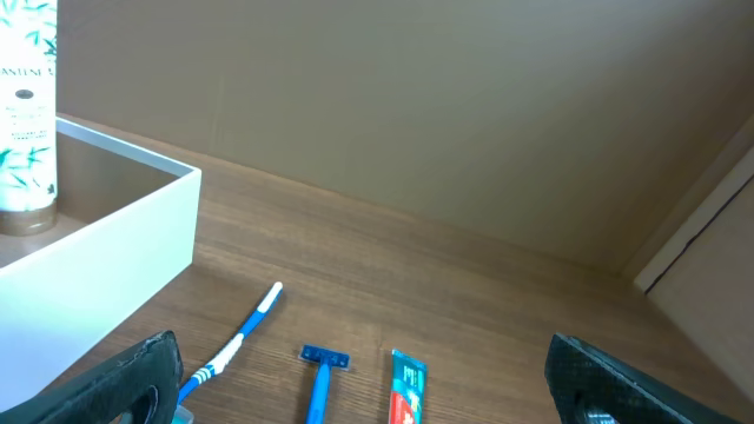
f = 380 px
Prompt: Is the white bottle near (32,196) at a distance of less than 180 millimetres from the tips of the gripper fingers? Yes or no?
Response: no

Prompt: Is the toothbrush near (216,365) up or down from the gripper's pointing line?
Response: In the gripper's own frame, pointing straight at the toothbrush near (216,365) requires the gripper to move down.

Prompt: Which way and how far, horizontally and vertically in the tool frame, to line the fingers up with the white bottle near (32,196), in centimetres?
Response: It's 30.0 centimetres to the left and 5.4 centimetres down.

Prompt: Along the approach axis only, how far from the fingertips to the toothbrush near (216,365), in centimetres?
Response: Roughly 13.1 centimetres ahead of the tips.

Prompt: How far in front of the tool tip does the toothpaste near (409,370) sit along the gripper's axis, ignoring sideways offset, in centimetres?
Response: Roughly 16.9 centimetres.

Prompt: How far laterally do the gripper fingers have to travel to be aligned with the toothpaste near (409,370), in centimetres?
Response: Should be 3.0 centimetres to the right.

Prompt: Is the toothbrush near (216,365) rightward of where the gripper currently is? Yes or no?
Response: no

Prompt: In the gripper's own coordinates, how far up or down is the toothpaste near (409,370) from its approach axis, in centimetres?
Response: In the gripper's frame, the vertical correction needed to align with the toothpaste near (409,370) is 18.9 centimetres down.

